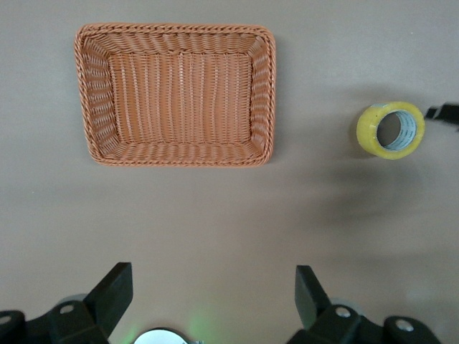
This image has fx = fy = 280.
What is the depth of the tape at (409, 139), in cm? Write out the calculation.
Actual size ≈ 10.9 cm
Edges: (390, 102), (390, 159)
Apparent size = 159 − 102 = 57 px
Depth = focal length × actual size ÷ apparent size = 280 × 10.9 ÷ 57 = 53.5 cm
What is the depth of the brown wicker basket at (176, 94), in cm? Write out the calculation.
Actual size ≈ 34.4 cm
Edges: (80, 93), (274, 96)
Apparent size = √((274 − 80)² + (96 − 93)²) = 194 px
Depth = focal length × actual size ÷ apparent size = 280 × 34.4 ÷ 194 = 49.6 cm
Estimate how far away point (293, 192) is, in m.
0.61
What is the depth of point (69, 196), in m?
0.60
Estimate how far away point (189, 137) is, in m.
0.57
